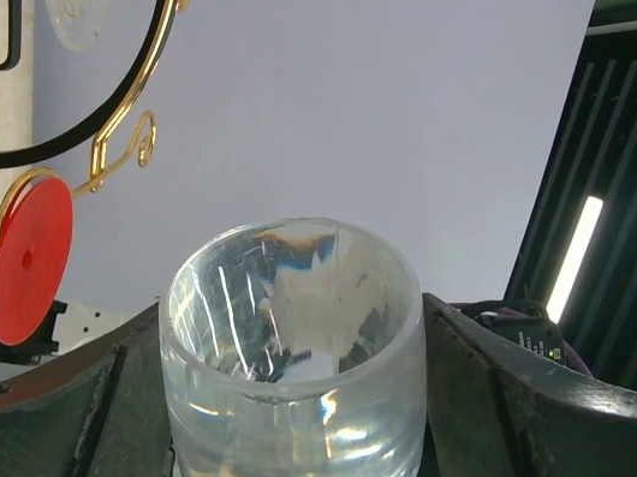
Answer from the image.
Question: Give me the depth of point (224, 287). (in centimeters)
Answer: 14 centimeters

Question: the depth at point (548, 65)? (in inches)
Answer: 34 inches

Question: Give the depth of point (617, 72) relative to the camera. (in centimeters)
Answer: 230 centimeters

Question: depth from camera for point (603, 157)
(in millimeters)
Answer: 2299 millimeters

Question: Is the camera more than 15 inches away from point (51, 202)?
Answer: No

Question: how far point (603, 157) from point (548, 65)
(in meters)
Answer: 1.72 meters

